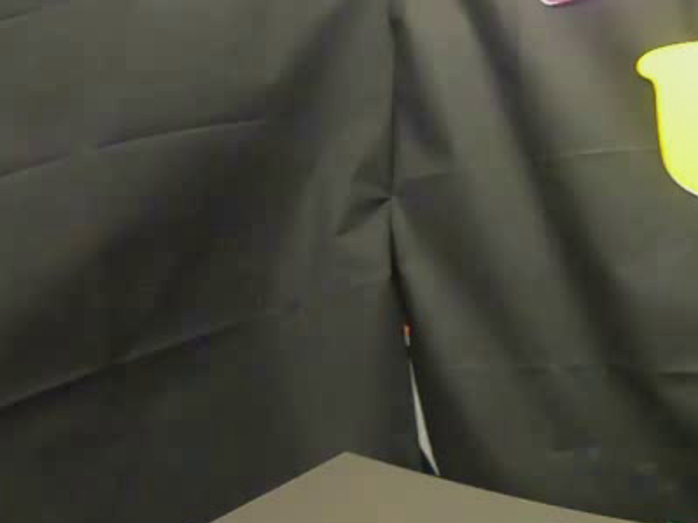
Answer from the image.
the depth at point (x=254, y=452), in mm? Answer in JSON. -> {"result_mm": 879}
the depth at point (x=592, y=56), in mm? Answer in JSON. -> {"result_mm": 847}
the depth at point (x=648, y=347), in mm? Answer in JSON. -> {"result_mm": 763}
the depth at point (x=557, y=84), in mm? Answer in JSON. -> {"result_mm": 882}
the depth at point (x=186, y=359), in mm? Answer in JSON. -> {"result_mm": 845}
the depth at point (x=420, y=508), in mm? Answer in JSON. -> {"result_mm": 387}
